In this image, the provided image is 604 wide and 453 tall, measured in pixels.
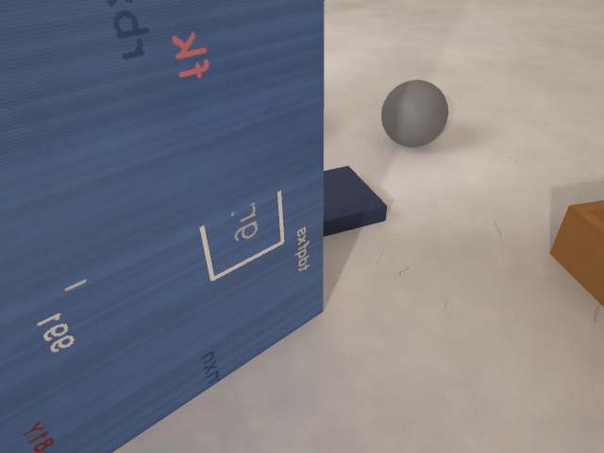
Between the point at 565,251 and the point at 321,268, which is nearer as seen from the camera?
the point at 321,268

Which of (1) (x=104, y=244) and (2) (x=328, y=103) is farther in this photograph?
(2) (x=328, y=103)

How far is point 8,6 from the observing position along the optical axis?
0.072 m

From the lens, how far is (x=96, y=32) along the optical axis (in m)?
0.082

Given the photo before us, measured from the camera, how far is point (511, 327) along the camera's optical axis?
0.173 m

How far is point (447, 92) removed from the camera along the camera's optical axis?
37.7cm

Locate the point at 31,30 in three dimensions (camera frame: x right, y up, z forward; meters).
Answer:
(-0.046, 0.034, 0.075)

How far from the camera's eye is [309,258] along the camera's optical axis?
158 millimetres

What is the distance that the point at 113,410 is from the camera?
0.129 m

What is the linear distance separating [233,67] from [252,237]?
0.051m

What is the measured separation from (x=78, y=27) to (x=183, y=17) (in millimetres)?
21

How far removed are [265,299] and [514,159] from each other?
0.207m

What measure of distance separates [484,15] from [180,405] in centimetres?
64.8

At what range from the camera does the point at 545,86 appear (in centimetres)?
38.4

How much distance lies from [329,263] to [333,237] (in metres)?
0.020

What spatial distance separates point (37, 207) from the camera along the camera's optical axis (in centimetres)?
8.9

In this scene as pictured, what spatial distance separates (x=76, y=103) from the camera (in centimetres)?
8.5

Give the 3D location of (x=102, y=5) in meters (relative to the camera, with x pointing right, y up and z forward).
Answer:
(-0.037, 0.041, 0.081)

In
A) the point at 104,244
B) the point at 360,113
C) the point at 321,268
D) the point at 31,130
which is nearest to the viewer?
the point at 31,130

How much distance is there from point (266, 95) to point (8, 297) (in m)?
0.075

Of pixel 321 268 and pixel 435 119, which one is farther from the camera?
pixel 435 119

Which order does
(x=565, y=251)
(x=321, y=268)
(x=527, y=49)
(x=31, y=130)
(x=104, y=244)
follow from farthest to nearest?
(x=527, y=49), (x=565, y=251), (x=321, y=268), (x=104, y=244), (x=31, y=130)

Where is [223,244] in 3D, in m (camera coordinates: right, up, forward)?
(-0.023, -0.005, 0.128)
